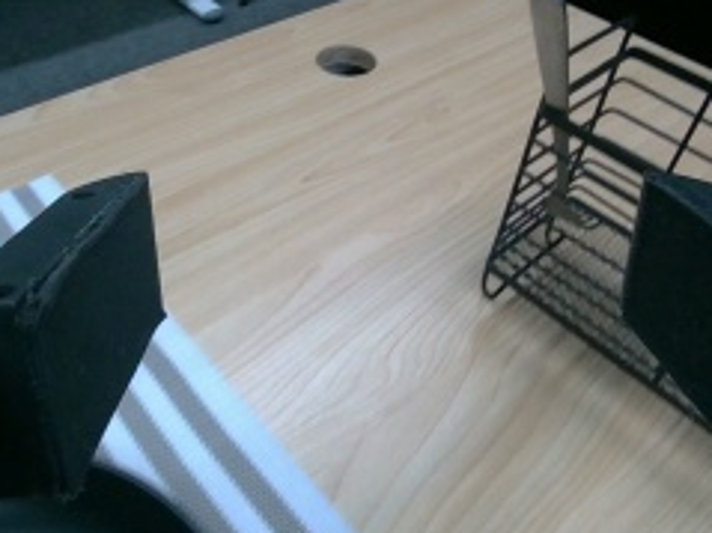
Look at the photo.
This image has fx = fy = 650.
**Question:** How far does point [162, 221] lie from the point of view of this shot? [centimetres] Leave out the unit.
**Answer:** 38.5

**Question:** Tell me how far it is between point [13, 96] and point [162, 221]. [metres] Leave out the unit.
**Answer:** 1.432

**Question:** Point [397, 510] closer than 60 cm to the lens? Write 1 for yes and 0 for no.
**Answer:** 1

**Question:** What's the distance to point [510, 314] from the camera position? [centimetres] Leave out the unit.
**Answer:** 35.5

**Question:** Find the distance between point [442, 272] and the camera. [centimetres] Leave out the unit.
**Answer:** 37.2

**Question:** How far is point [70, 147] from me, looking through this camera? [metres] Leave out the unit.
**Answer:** 0.427

